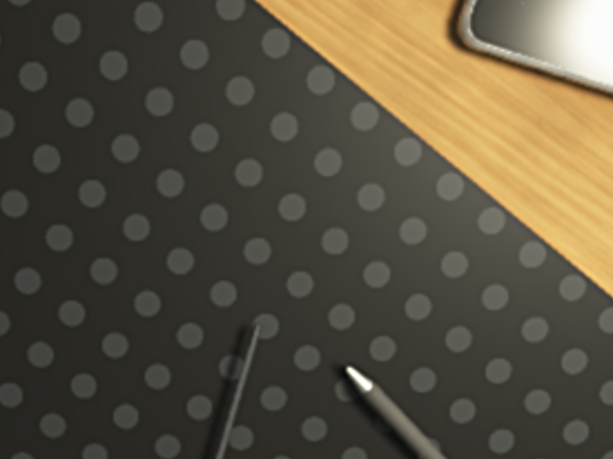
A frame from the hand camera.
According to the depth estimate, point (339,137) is 13.2 inches from the camera.
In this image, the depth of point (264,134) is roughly 13.0 inches.
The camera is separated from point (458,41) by 13.4 inches.
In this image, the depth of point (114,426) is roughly 13.1 inches.
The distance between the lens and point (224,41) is 12.7 inches.
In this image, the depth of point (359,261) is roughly 13.4 inches.
